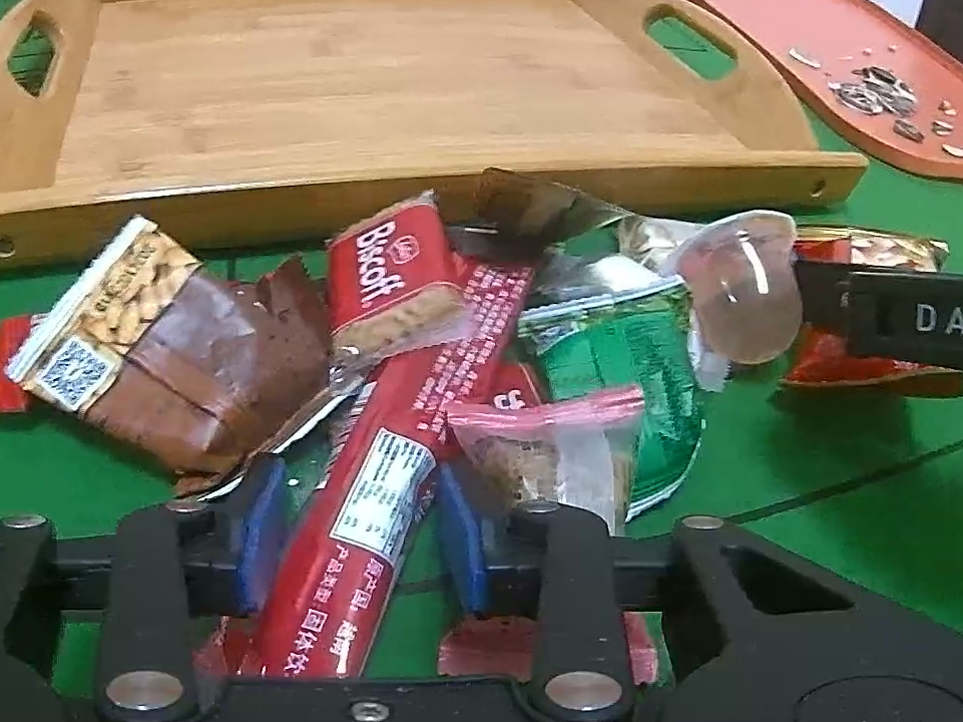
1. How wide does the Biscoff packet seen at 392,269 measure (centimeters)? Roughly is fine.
Roughly 3cm
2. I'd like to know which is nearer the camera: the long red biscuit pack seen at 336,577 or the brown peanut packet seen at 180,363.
The long red biscuit pack
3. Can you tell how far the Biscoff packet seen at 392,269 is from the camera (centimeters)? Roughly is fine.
Roughly 19cm
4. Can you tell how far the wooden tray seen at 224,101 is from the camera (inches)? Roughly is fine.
Roughly 12in
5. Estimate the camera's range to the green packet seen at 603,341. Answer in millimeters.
Roughly 185mm
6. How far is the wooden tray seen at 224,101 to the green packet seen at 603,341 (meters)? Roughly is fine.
Roughly 0.19m
